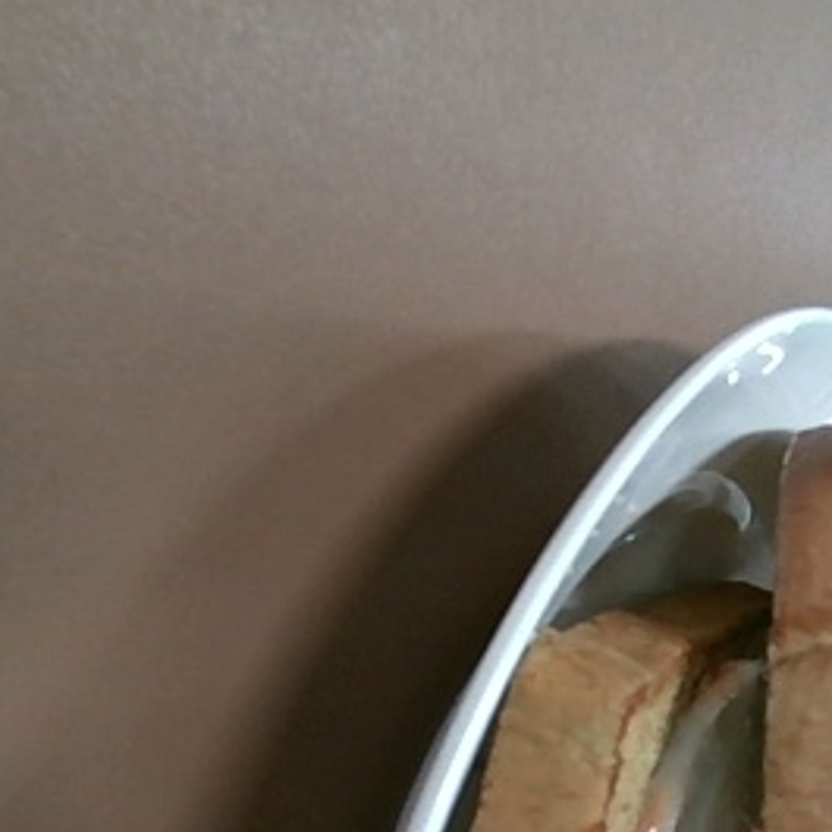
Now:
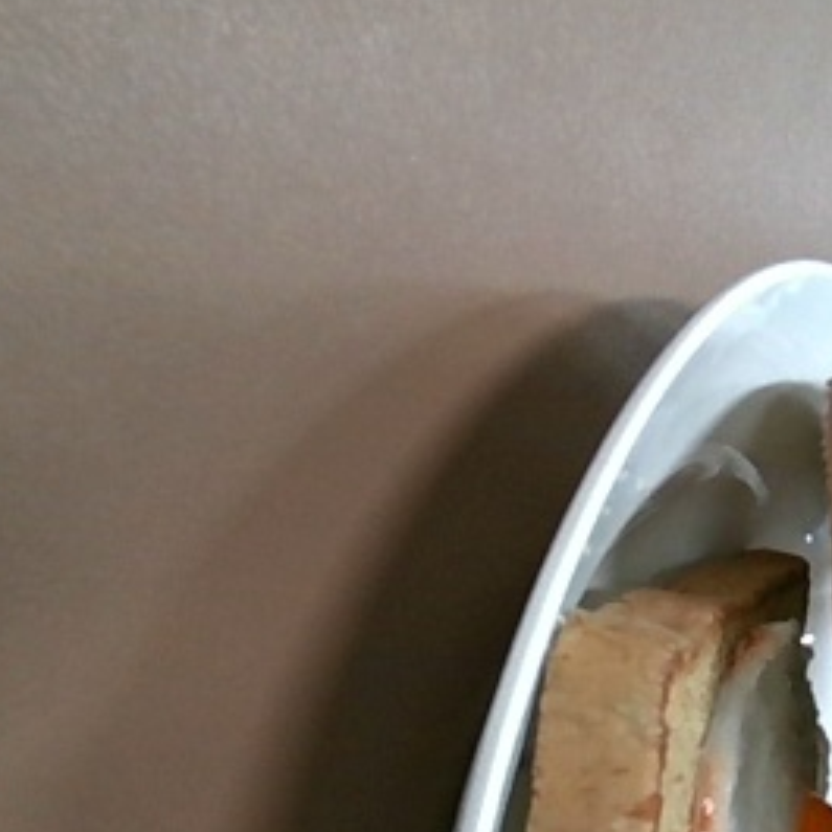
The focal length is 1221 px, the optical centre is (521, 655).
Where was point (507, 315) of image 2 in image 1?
[504, 318]
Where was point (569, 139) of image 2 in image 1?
[574, 149]
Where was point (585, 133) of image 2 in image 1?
[590, 143]
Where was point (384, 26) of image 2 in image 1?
[394, 30]
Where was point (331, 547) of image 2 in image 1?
[319, 537]
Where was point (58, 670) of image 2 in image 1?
[44, 642]
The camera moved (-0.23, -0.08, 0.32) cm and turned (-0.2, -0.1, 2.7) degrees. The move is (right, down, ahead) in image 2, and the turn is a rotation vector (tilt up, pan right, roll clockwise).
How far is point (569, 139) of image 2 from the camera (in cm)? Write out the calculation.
Match in image 1: (574, 149)
Lens distortion: small
Without the rotation = (574, 149) rotated by (0.2, 0.1, -2.7) degrees = (552, 142)
Shift in x = 552 - 569 = -17 px
Pixels from centre = 552 - 521 = 31 px
Depth = (focal length * move right - pixels from centre * move ahead) / shift = (1221 * (-0.23) - 31 * 0.32) / (-17) = (-280.83 - 9.92) / (-17) = -290.75 / (-17) = 17.1 cm
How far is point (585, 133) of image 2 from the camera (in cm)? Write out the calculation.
Match in image 1: (590, 143)
Lens distortion: small
Without the rotation = (590, 143) rotated by (0.2, 0.1, -2.7) degrees = (568, 135)
Shift in x = 568 - 585 = -17 px
Pixels from centre = 568 - 521 = 47 px
Depth = (focal length * move right - pixels from centre * move ahead) / shift = (1221 * (-0.23) - 47 * 0.32) / (-17) = (-280.83 - 15.04) / (-17) = -295.87 / (-17) = 17.4 cm
